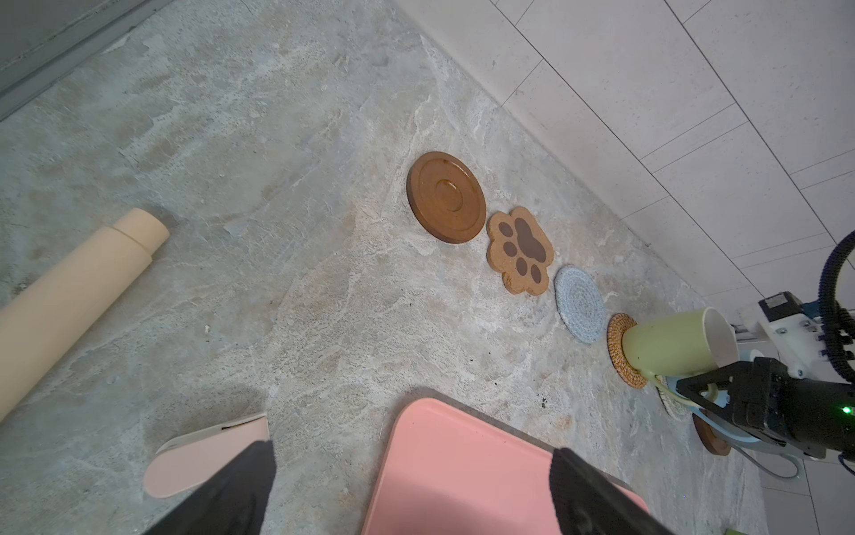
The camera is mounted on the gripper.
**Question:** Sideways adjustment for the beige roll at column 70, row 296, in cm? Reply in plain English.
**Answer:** The horizontal offset in the image from the tool tip to the beige roll at column 70, row 296 is 19.8 cm to the left.

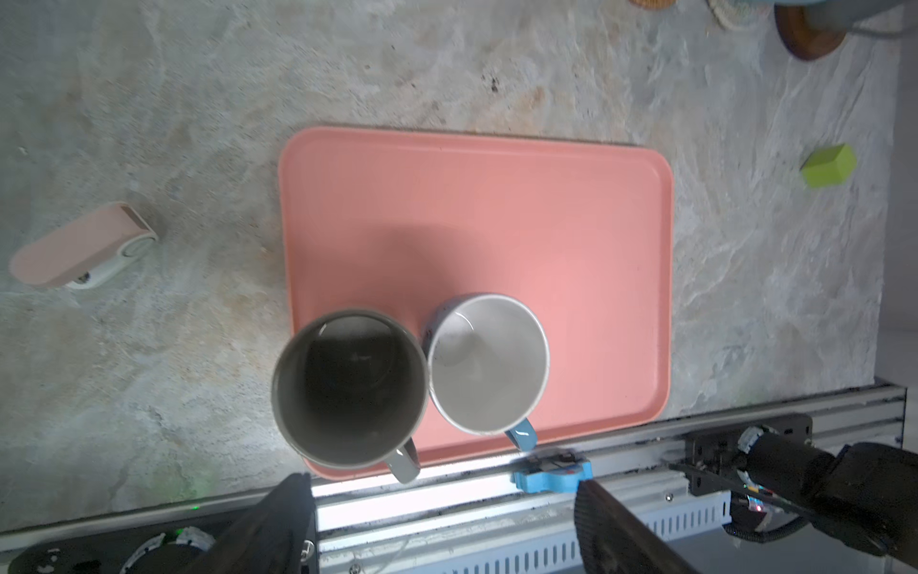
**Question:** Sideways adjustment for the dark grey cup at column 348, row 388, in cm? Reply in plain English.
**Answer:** The horizontal offset in the image from the tool tip to the dark grey cup at column 348, row 388 is 8.4 cm to the left.

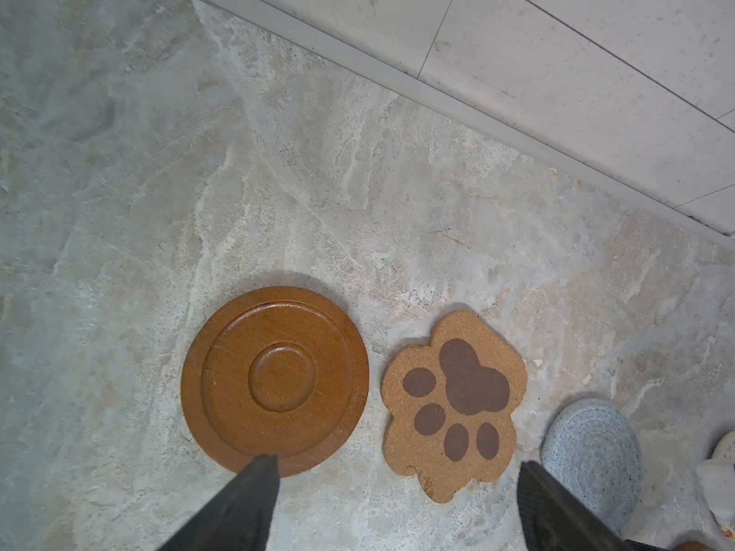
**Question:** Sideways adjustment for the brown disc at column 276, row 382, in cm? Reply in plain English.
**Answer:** The horizontal offset in the image from the tool tip to the brown disc at column 276, row 382 is 7.9 cm to the left.

